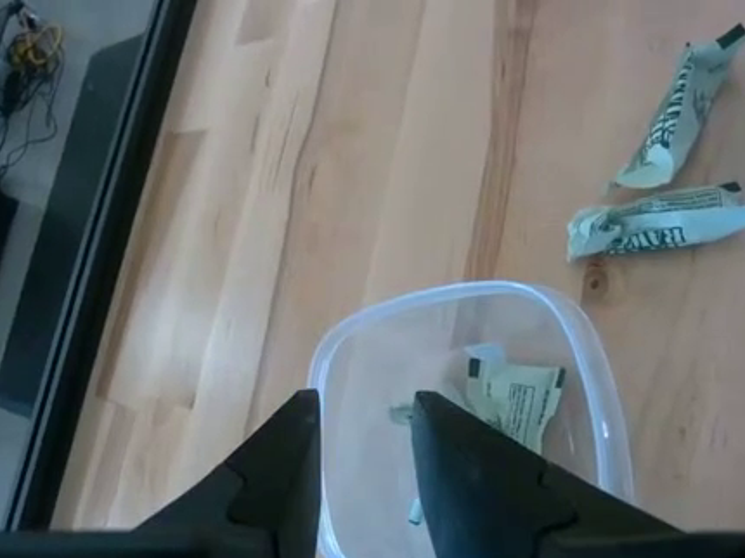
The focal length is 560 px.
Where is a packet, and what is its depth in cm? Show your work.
Location: (660, 156)
Endpoints: (640, 188), (721, 36)
Apparent span = sqrt((721 - 640)**2 + (188 - 36)**2) = 172 px
Physical span ~ 5.1 cm
Depth = focal length * physical span / apparent span = 560 * 5.1 / 172 = 16.6 cm
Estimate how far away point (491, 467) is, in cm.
7.3
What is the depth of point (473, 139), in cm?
23.2
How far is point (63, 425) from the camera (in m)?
0.342
